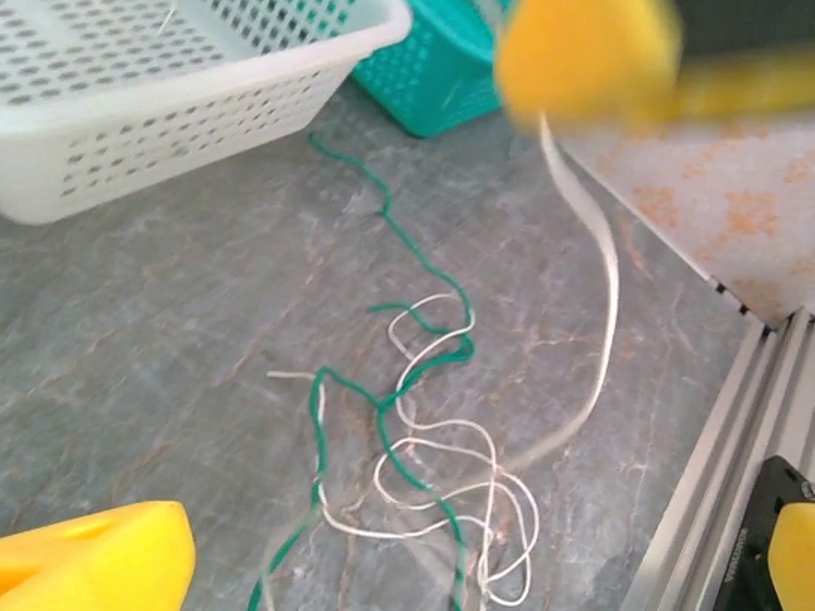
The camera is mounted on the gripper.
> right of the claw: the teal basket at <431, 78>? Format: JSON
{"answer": false}
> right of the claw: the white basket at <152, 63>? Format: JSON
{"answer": false}
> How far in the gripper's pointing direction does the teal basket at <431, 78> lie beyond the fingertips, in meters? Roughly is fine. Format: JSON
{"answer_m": 0.37}
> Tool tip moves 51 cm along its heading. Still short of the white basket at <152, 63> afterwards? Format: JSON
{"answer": false}
